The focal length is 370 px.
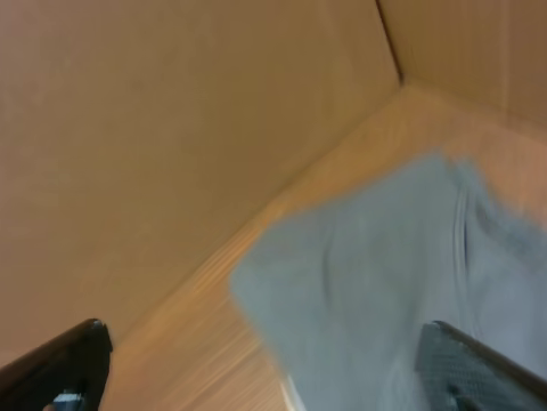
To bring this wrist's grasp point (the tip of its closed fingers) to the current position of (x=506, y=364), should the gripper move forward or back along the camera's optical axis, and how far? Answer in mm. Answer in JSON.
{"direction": "back", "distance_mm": 26}

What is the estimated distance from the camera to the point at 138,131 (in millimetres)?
403

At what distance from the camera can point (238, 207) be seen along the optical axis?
0.546 meters

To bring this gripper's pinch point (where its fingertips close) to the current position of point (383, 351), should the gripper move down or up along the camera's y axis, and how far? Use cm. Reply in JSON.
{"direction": "down", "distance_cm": 11.5}

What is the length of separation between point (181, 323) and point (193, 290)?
1.95 inches

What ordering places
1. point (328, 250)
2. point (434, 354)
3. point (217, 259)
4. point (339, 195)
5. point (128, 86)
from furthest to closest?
point (217, 259) → point (339, 195) → point (328, 250) → point (128, 86) → point (434, 354)

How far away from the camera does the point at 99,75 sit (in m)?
0.353

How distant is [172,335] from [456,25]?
0.538m

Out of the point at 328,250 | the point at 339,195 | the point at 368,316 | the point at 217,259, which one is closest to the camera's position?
the point at 368,316

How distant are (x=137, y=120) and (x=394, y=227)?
32.0cm

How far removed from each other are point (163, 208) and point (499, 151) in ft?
1.368

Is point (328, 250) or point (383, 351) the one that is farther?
point (328, 250)

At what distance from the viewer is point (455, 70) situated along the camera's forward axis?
0.476m

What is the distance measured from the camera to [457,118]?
1.620 ft

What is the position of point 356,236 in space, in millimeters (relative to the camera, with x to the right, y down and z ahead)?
(103, 39, 466)

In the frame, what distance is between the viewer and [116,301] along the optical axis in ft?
1.719

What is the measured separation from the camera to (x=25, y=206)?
1.250 feet

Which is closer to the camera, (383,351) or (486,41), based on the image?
(383,351)

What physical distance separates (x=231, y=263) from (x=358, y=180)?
0.215 meters

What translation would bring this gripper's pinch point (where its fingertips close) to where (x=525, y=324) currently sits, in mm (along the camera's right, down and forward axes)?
(231, 73, 244)

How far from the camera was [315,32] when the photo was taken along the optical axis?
0.452m

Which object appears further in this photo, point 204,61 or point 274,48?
point 274,48

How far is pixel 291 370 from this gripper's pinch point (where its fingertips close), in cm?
35.7

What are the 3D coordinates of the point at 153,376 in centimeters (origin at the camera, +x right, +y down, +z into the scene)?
(-16.7, 23.7, 50.7)

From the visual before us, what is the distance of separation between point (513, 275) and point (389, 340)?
136mm

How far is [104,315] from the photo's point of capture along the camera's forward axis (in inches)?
20.72

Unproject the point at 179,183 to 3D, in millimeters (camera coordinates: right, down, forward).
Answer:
(-120, -28, 468)
